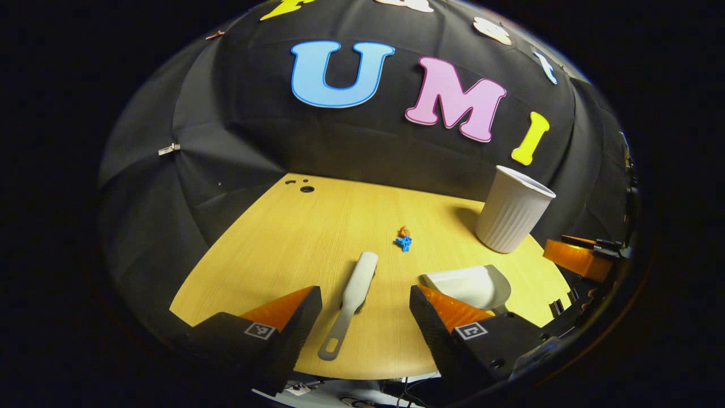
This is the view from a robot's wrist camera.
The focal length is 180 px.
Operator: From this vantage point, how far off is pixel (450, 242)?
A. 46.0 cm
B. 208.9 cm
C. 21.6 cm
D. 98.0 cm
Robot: A.
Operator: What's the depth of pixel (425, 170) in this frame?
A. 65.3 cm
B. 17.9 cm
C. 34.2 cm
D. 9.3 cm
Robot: A.
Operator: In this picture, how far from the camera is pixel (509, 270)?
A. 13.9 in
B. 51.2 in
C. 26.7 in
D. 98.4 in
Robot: A.
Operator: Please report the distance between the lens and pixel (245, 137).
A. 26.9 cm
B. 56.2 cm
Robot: B.
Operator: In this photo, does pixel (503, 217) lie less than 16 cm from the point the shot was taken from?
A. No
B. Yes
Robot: A.
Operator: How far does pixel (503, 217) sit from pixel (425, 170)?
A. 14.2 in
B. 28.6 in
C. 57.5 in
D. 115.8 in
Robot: A.
